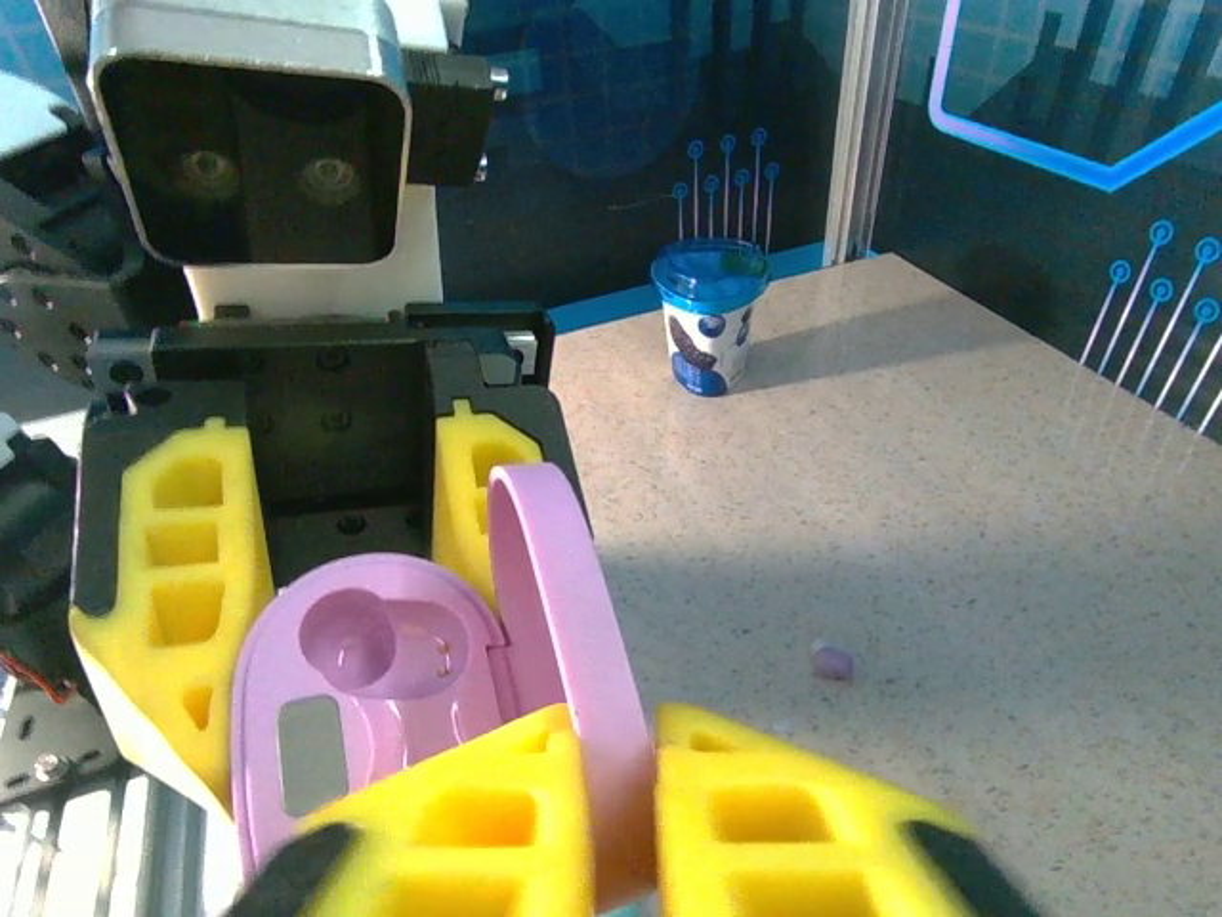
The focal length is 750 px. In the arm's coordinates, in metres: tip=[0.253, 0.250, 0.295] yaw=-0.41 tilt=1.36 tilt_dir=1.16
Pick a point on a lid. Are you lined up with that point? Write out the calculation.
Lid: pixel (562, 614)
Spot straight below the gripper: (624, 743)
Offset right in the picture ≈ -0.006 m
Offset up in the picture ≈ 0.005 m
Picture right, in the arm's axes = (cos(yaw), sin(yaw)) = (cos(-0.41), sin(-0.41)) = (0.917, -0.399)
Picture up, in the arm's axes = (-sin(yaw), cos(yaw)) = (0.399, 0.917)
Move = offset right × picture right + offset up × picture up = -0.006 × (0.917, -0.399) + 0.005 × (0.399, 0.917) = (-0.004, 0.007) m
New position = tip + move = (0.253, 0.250) + (-0.004, 0.007) = (0.249, 0.257) m
Distance to move = √((-0.004)² + 0.007²) = 0.008 m
Lined up (within 0.02 m)? 0.008 < 0.02, so yes
